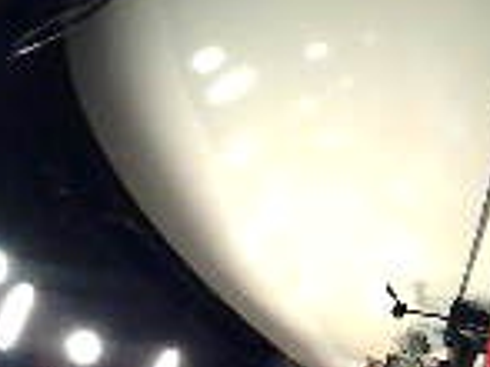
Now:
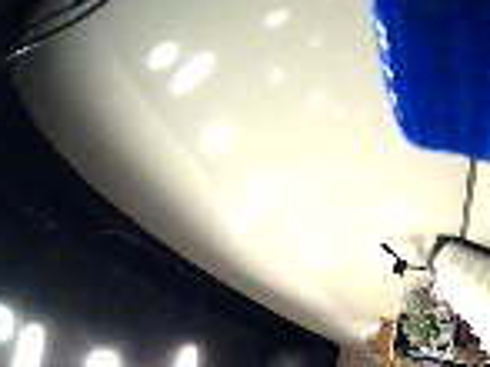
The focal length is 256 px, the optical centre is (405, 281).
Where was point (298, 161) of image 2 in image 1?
[319, 193]
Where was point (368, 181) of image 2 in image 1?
[381, 222]
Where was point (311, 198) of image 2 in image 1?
[324, 229]
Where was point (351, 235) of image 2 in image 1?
[350, 272]
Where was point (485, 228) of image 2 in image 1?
[484, 285]
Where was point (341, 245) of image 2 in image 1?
[343, 277]
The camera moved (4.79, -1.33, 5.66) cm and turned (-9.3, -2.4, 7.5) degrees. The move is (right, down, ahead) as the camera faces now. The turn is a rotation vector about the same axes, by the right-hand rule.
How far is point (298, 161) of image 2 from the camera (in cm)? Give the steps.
In image 1: (319, 193)
Lens distortion: too large to triangulate
Depth ≈ 95.9 cm
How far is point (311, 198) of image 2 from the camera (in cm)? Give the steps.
In image 1: (324, 229)
Lens distortion: too large to triangulate
Depth ≈ 117.3 cm
